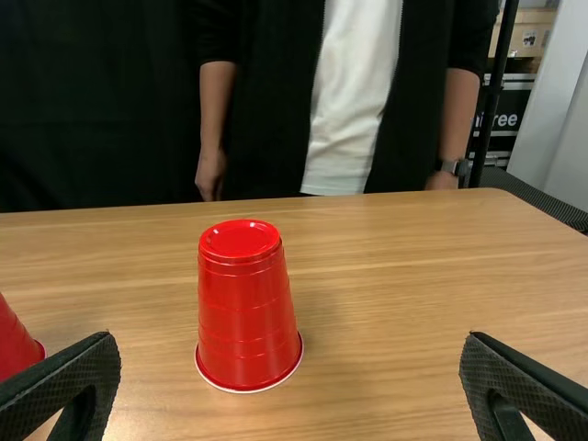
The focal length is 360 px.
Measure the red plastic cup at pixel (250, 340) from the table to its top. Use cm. 11.4
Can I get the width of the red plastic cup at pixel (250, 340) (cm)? 7.2
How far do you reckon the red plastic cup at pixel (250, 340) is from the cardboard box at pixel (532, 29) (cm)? 249.4
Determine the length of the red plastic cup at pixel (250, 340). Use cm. 13.5
